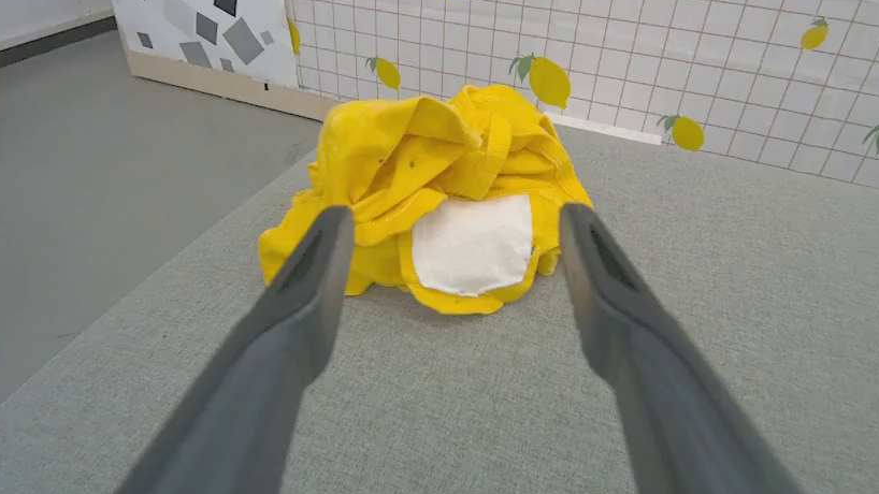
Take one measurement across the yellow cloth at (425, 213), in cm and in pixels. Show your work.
Actual size ≈ 9.5 cm
Edge pixels: (412, 292), (445, 104)
Apparent size = √((445 - 412)² + (292 - 104)²) = 191 px
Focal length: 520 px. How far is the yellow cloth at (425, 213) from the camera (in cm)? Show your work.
Distance = focal length · actual size / apparent size = 520 · 9.5 / 191 = 25.9 cm
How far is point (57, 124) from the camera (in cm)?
122.3
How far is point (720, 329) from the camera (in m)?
0.265
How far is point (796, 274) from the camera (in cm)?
30.2
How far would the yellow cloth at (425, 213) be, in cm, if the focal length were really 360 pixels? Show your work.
Distance = focal length · actual size / apparent size = 360 · 9.5 / 191 = 17.9 cm
